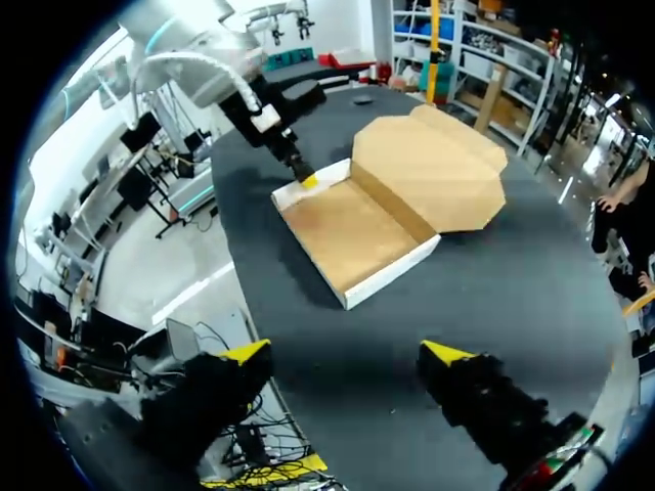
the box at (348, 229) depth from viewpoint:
31 cm
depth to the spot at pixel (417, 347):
23 cm
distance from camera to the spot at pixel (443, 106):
191 cm
